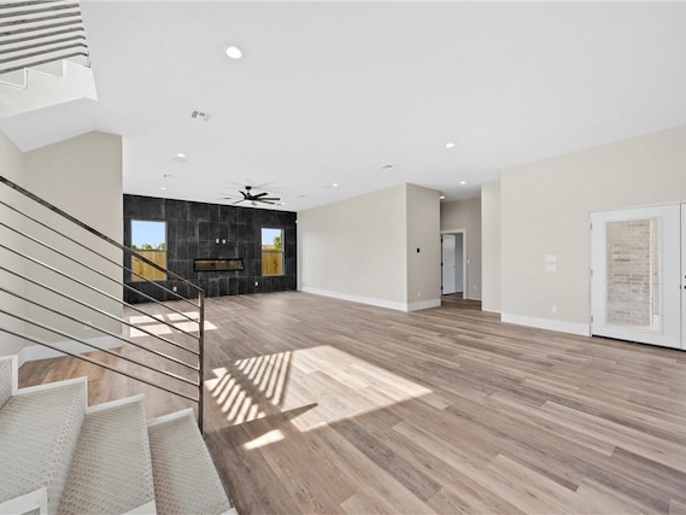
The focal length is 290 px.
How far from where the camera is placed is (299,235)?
1092 cm

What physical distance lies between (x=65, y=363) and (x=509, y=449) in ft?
14.9

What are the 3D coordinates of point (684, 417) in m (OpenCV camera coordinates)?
(2.62, 1.24, 2.37)

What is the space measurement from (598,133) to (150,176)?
7.93 m

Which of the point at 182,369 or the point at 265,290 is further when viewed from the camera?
the point at 265,290

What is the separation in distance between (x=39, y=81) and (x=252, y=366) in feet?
12.0

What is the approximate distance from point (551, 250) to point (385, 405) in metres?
4.32

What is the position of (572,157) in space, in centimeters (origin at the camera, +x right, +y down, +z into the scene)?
(365, -160, 484)

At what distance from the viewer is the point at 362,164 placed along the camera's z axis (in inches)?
218

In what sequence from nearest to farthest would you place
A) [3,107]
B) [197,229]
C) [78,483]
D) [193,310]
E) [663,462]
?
1. [78,483]
2. [663,462]
3. [3,107]
4. [193,310]
5. [197,229]

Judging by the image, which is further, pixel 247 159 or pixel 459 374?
pixel 247 159

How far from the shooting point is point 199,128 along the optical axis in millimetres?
3866

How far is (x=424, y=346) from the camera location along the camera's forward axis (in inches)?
161

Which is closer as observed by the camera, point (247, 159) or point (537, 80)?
point (537, 80)

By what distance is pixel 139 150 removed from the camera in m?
4.59

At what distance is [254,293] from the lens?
994 centimetres

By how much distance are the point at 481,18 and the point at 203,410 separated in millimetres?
3547

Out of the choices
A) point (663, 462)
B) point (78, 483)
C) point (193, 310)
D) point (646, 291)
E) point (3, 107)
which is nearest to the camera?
point (78, 483)

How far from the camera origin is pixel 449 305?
24.6 feet

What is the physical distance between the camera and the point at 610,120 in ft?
12.4

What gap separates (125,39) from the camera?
228 centimetres

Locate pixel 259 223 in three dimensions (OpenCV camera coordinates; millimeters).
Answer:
(-2974, -1190, 10211)

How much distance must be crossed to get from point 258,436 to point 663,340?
17.4 ft
